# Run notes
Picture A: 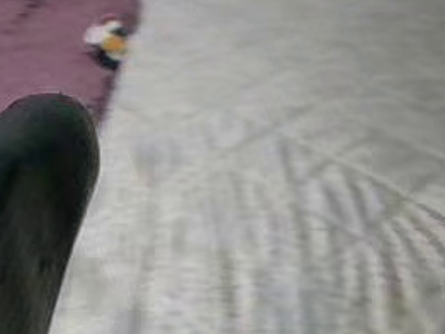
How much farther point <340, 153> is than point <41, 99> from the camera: 689 mm.
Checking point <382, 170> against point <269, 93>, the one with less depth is point <382, 170>.
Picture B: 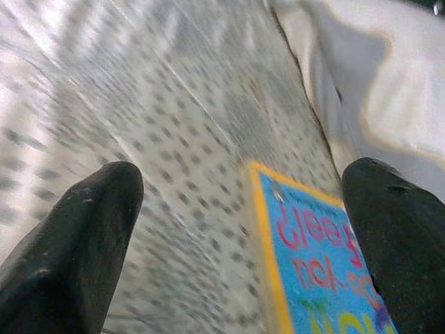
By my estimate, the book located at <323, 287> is 222 mm from the camera.
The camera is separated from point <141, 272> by 158 mm.
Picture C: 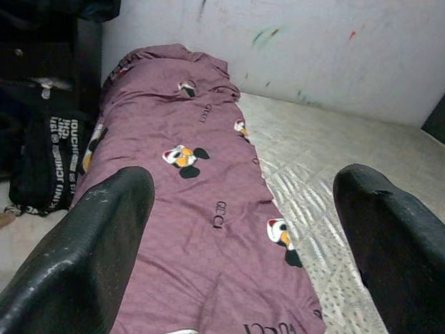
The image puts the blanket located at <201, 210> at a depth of 639 mm.
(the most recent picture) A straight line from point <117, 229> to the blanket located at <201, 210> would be 574 mm long.
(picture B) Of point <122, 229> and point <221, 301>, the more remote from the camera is point <221, 301>.
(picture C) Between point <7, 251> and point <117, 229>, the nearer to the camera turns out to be point <117, 229>.
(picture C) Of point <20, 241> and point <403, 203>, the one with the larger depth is point <20, 241>.
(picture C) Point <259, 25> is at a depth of 1274 mm.
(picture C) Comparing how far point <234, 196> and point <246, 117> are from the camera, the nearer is point <234, 196>.
